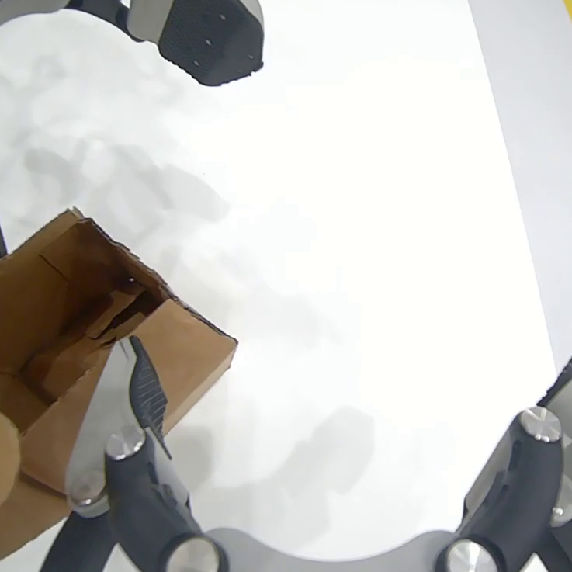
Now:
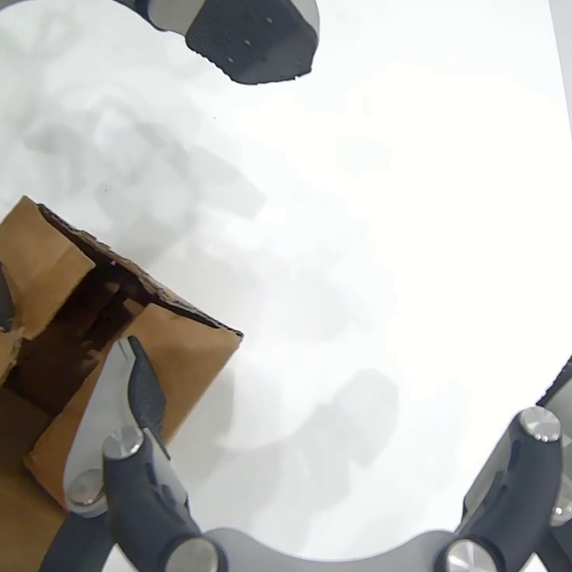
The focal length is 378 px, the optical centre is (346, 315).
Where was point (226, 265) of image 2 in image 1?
[197, 267]
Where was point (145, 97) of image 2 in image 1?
[125, 126]
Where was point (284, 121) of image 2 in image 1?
[249, 145]
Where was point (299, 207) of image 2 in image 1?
[264, 217]
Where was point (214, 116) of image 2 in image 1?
[187, 141]
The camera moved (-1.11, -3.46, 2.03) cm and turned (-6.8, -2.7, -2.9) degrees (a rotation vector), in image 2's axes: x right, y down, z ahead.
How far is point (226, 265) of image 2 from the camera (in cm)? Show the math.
Match in image 1: (197, 267)
Lens distortion: small
Corrected for the turn = (197, 267) rotated by (6.8, 2.7, 2.9) degrees = (218, 215)
Shift in y = 215 - 265 = -50 px
Pixels from centre = 215 - 315 = -100 px
Depth = (focal length · move down - pixels from centre · move ahead) / shift = (378 · (-3.46) - (-100) · 2.03) / (-50) = (-1307.88 - (-203)) / (-50) = -1104.88 / (-50) = 22.1 cm
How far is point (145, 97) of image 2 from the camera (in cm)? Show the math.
Match in image 1: (125, 126)
Lens distortion: small
Corrected for the turn = (125, 126) rotated by (6.8, 2.7, 2.9) degrees = (145, 61)
Shift in y = 61 - 97 = -36 px
Pixels from centre = 61 - 315 = -254 px
Depth = (focal length · move down - pixels from centre · move ahead) / shift = (378 · (-3.46) - (-254) · 2.03) / (-36) = (-1307.88 - (-515.62)) / (-36) = -792.26 / (-36) = 22.0 cm
